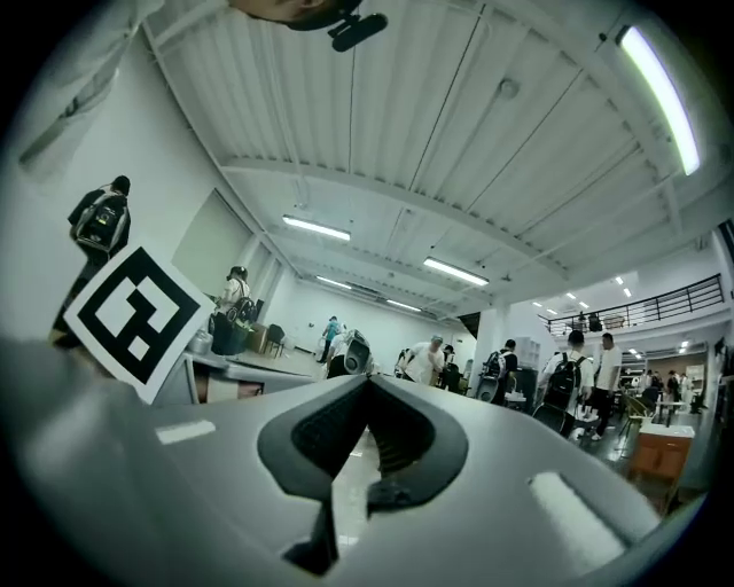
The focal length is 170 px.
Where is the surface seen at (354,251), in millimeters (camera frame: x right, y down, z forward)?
(-301, -815, 3527)

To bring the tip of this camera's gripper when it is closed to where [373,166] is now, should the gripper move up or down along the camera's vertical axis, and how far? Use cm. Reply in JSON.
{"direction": "up", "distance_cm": 137.2}

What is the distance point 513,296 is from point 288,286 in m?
5.459

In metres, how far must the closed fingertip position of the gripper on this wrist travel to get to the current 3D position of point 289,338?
4.919

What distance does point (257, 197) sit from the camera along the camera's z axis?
2.605 m

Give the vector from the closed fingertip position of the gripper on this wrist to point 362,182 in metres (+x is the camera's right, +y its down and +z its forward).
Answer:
(-0.065, -1.252, 1.631)

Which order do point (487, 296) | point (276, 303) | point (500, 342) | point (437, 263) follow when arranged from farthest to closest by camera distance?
point (276, 303) > point (487, 296) > point (500, 342) > point (437, 263)

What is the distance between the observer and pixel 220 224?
7.898 feet

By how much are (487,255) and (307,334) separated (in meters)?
4.439

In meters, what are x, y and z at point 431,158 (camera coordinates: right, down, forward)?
(0.580, -1.232, 1.332)

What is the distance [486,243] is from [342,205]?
2153 mm

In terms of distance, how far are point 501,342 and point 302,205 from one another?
4559 mm

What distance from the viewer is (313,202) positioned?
2448 mm

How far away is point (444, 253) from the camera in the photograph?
9.025 feet

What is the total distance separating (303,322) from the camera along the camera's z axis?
4506 millimetres

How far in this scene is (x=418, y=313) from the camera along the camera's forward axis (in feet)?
15.403

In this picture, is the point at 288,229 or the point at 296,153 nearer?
the point at 296,153

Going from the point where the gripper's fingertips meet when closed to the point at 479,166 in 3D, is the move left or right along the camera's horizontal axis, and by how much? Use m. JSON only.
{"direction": "right", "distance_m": 1.015}

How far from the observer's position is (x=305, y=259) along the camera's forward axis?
4.446 metres

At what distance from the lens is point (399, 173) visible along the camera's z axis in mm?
1607

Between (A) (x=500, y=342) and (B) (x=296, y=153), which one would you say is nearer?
(B) (x=296, y=153)

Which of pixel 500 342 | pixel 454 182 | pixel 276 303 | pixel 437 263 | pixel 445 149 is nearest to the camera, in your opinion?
pixel 445 149

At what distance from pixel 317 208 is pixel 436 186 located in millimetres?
1834

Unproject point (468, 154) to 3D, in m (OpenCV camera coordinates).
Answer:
(0.864, -1.195, 1.154)

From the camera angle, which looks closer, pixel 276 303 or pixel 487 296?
pixel 487 296

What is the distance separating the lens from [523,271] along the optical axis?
2292 millimetres

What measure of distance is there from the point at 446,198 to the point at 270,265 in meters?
4.164
